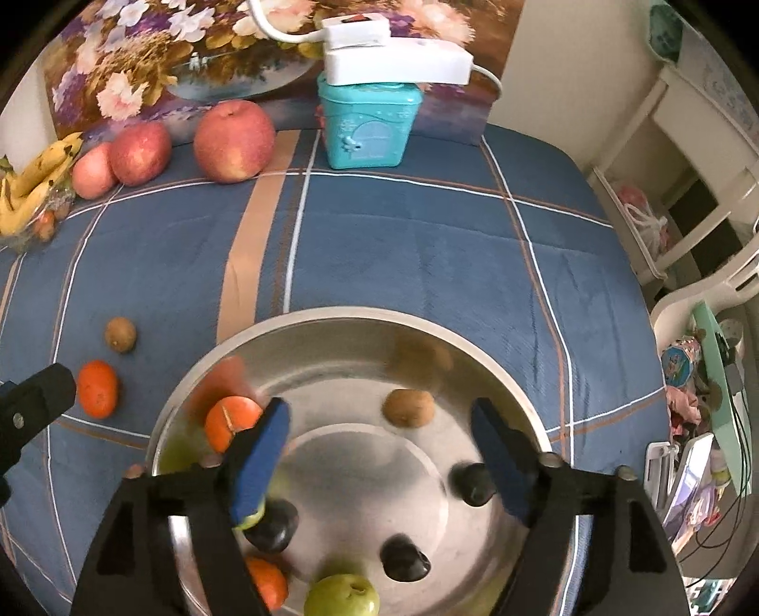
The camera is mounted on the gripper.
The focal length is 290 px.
How must the teal box at (367, 121) translate in the camera frame (left/right, up/down, forward/back) to arrive where the brown fruit at (407, 407) is? I need it in inches. A rough figure will do.
right: 1 inch, down: 8 inches, back: 1 inch
The orange fruit at (236, 413) is fixed in place; which horizontal direction should the steel bowl at (362, 480) be shifted to reach it?
left
Seen from the camera, does the teal box at (367, 121) have to move closer or farther to get over to the orange fruit at (236, 413)?
closer
Is the brown fruit at (407, 407) wider than a width of 1.6 inches? Reply YES or NO.
NO
To drag the orange fruit at (236, 413) across to the teal box at (367, 121), does it go up or down in the image?
up
